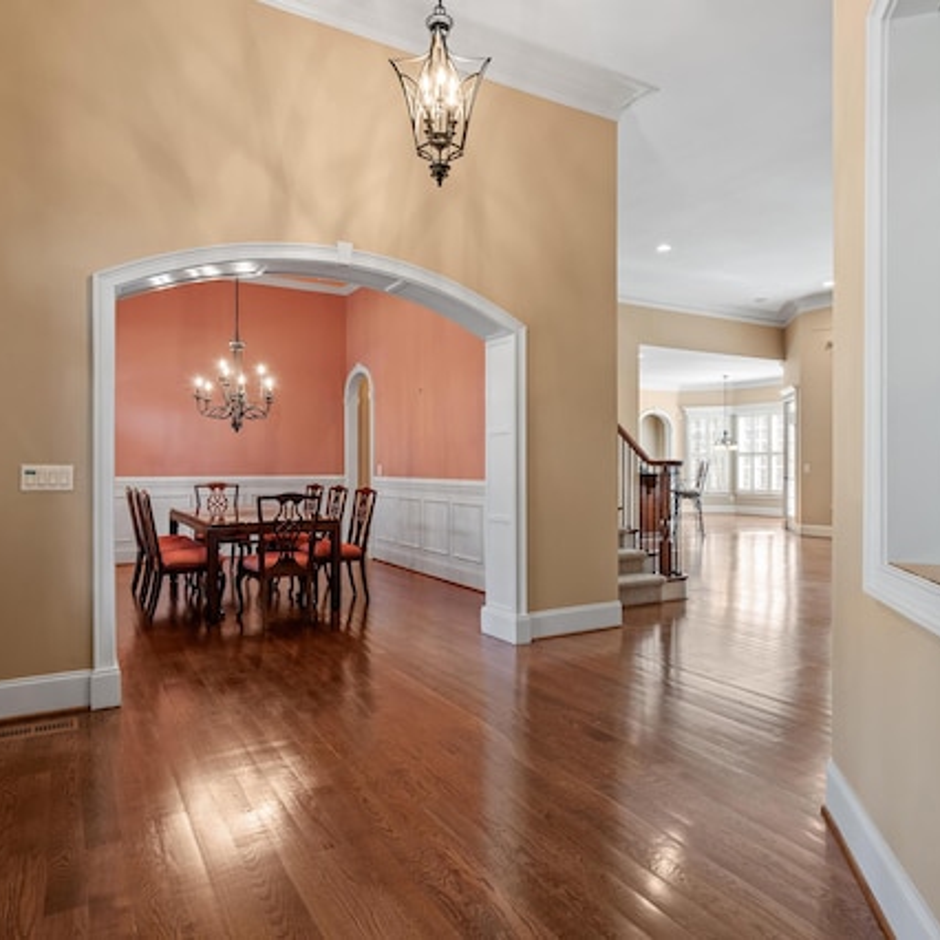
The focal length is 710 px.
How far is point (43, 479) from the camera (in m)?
3.559
